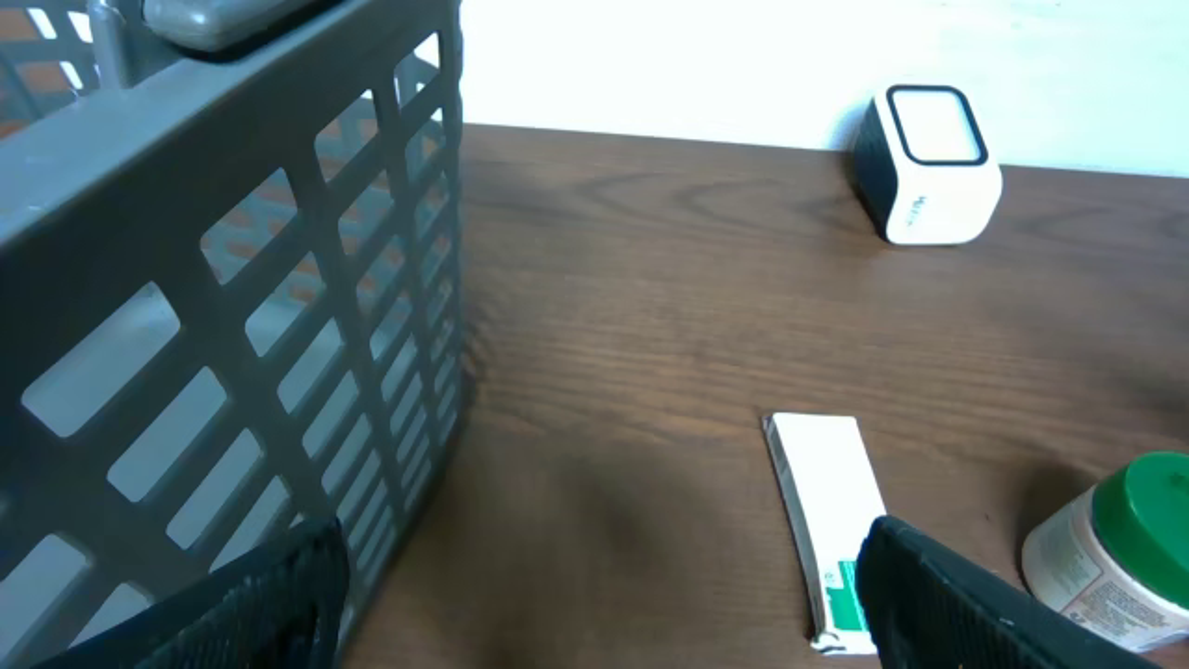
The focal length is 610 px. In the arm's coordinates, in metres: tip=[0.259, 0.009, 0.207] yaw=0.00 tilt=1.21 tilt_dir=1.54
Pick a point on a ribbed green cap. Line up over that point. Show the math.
Ribbed green cap: pixel (1141, 498)
Going straight down, the gripper lands: below the image
Gap right in the image: about 0.243 m
Gap up in the image: about 0.084 m
Image right, in the arm's axes = (cos(yaw), sin(yaw)) = (cos(0.00), sin(0.00)) = (1.000, 0.000)
Image up, in the arm's axes = (-sin(yaw), cos(yaw)) = (0.000, 1.000)
Move = gap right * image right + gap up * image up = 0.243 * (1.000, 0.000) + 0.084 * (0.000, 1.000) = (0.243, 0.084) m
Goal = tip + move = (0.259, 0.009) + (0.243, 0.084) = (0.502, 0.093) m
Length of the move = sqrt(0.243^2 + 0.084^2) = 0.257 m
Already lined up (within 0.02 m)? 0.257 >= 0.02, so no
